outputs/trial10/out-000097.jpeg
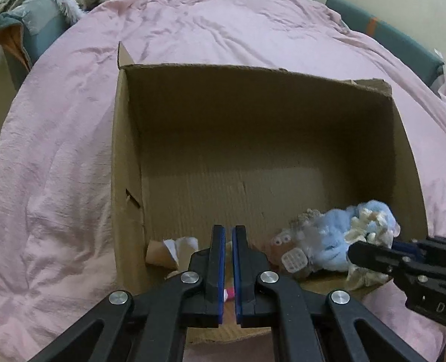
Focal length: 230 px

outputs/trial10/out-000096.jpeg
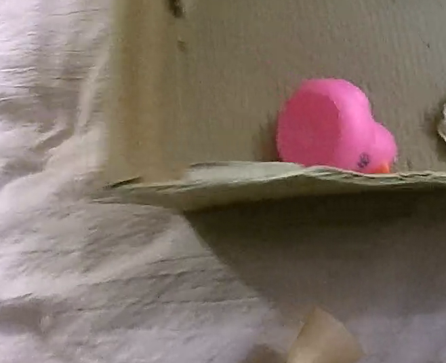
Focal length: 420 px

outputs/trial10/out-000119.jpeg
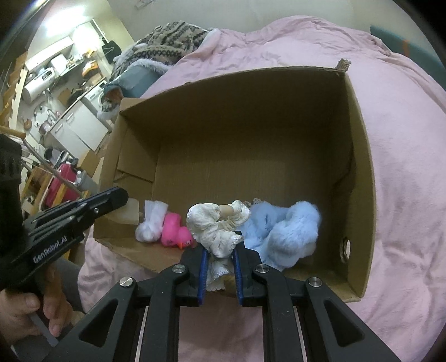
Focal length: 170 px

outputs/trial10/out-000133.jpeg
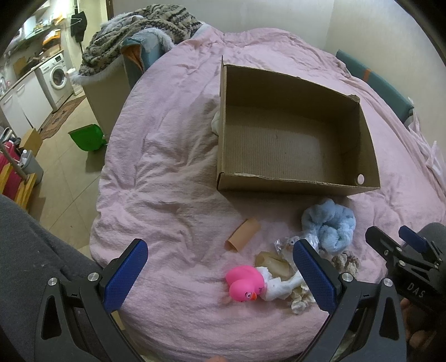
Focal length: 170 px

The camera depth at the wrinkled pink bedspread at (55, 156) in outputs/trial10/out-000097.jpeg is 24.2 centimeters.
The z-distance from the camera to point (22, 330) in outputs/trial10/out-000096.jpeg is 15.5 centimeters.
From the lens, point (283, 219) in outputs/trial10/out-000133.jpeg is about 25.3 centimeters away.
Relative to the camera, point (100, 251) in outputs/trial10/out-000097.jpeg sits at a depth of 20.9 centimeters.
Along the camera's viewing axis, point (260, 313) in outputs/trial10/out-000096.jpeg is 14.5 centimeters out.
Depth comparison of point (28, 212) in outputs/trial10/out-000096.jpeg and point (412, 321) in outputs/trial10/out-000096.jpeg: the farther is point (28, 212) in outputs/trial10/out-000096.jpeg.
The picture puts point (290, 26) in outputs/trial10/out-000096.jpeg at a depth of 19.2 centimeters.
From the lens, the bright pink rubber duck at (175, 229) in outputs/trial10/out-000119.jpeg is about 20.6 centimeters away.
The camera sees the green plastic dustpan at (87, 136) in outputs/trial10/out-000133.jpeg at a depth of 79.2 centimeters.
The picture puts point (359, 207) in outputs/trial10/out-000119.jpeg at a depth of 9.8 centimeters.
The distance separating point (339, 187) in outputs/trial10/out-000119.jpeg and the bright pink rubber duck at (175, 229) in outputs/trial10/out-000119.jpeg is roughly 19.9 centimeters.
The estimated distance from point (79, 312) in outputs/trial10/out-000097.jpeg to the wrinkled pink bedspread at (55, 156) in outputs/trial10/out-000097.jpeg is 19.5 centimeters.
